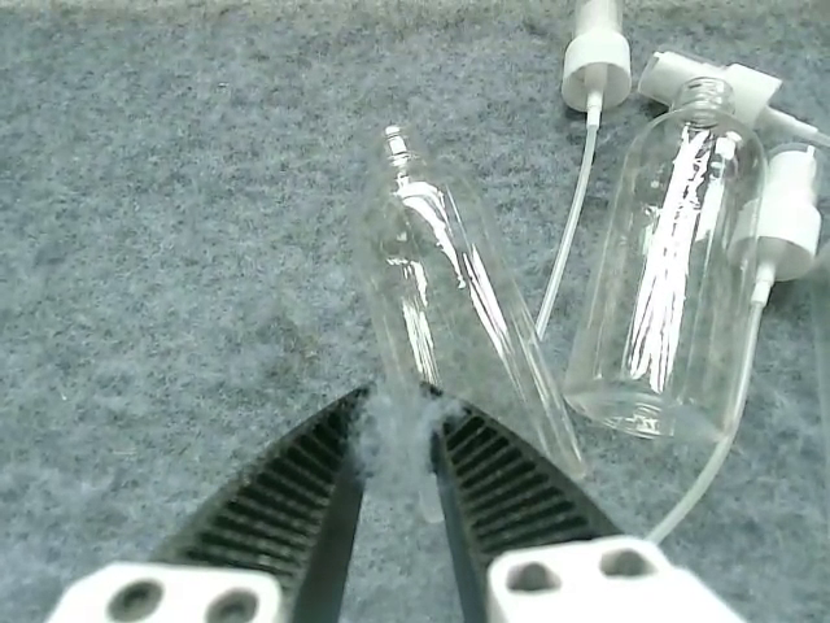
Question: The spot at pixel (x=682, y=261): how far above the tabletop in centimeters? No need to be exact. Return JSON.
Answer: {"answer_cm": 3}

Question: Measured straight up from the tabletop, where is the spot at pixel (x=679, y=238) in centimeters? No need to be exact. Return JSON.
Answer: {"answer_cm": 3}

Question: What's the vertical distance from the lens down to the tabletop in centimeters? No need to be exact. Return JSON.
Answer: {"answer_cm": 17}

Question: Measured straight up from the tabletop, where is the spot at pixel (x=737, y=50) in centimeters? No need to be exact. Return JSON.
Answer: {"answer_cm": 0}

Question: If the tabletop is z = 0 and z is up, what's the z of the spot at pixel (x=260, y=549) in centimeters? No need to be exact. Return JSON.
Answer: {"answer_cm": 8}

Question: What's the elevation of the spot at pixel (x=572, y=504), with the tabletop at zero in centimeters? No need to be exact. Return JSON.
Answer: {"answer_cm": 7}

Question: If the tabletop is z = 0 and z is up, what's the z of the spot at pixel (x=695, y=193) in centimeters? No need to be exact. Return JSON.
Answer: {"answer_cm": 3}

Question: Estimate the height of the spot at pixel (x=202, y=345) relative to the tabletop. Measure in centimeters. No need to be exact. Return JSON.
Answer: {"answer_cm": 0}

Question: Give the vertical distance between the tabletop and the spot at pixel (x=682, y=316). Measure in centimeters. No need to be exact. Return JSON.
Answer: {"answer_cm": 2}

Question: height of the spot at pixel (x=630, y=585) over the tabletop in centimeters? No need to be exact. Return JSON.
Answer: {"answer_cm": 9}

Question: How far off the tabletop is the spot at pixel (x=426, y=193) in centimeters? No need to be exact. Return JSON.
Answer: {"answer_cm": 3}

